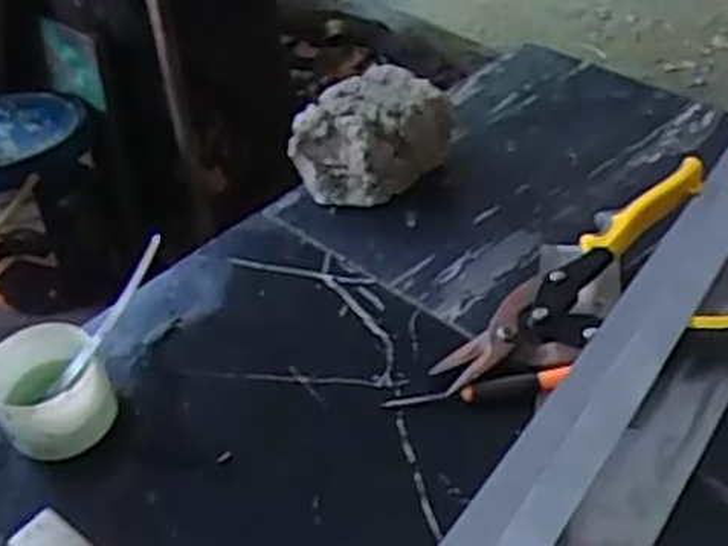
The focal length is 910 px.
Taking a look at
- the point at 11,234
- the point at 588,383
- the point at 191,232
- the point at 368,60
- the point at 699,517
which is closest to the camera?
the point at 699,517

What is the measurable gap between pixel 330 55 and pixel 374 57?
3.35 inches

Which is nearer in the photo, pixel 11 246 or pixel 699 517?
pixel 699 517

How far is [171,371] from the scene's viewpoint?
23.59 inches

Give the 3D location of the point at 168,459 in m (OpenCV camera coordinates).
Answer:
(-0.115, 0.111, 0.543)

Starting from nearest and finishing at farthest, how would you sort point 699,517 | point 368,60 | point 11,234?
point 699,517 → point 11,234 → point 368,60

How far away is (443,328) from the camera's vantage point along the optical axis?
59.7 cm

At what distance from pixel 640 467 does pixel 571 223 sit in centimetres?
22.1

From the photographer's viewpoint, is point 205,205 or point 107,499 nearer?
point 107,499

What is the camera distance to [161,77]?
1.250 metres

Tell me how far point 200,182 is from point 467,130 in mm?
718

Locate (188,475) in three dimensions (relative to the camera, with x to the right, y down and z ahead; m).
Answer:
(-0.101, 0.117, 0.530)

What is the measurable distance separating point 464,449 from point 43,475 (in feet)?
0.823

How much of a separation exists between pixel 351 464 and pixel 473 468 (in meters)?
0.071

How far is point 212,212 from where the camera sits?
1418mm

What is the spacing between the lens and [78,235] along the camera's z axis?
1265 millimetres

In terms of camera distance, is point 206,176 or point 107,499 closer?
point 107,499

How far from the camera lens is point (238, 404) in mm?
567

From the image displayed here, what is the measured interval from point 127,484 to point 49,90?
88.3 centimetres

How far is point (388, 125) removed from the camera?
2.200 feet

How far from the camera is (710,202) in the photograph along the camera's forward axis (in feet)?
2.029

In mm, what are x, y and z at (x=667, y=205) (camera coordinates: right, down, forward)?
(207, -46, 608)

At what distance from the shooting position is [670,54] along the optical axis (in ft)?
8.129
